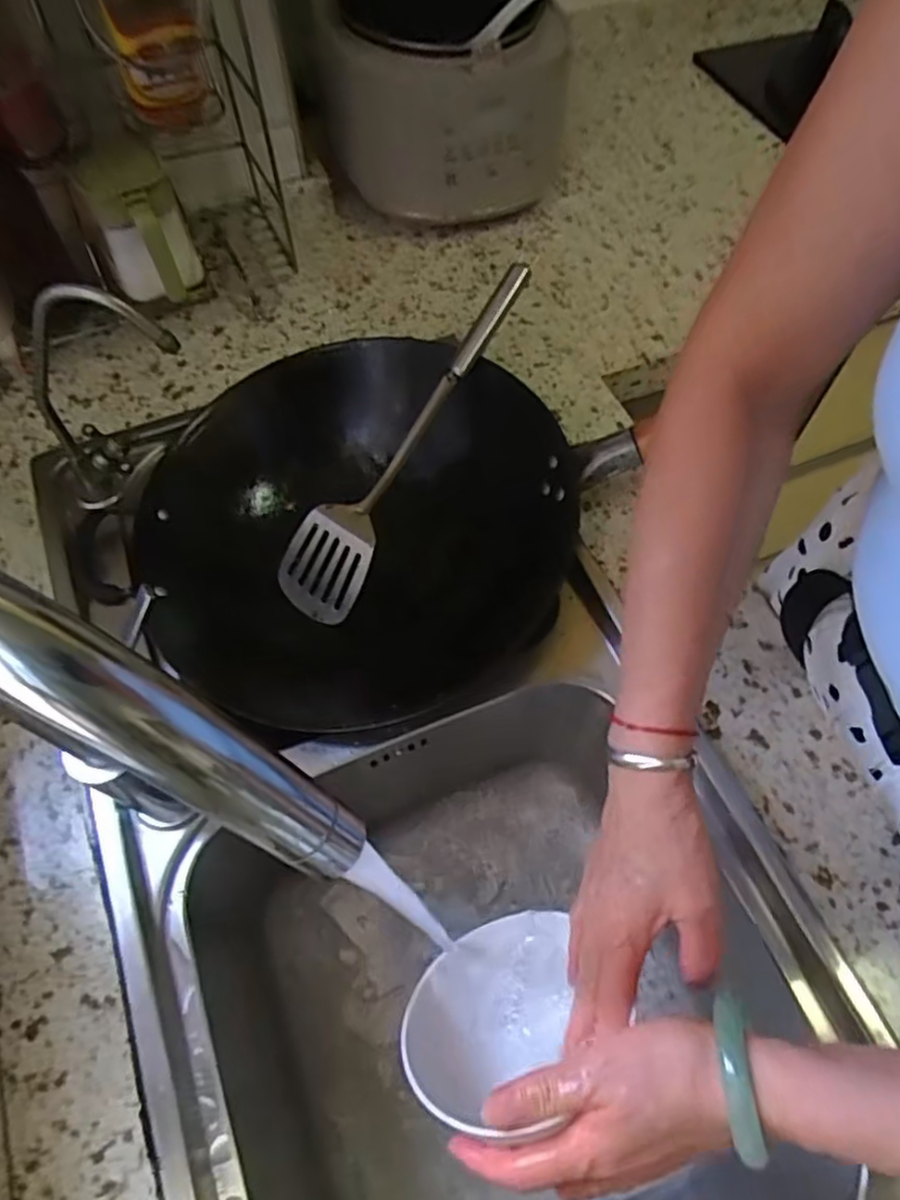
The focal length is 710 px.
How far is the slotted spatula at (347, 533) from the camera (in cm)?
60.5
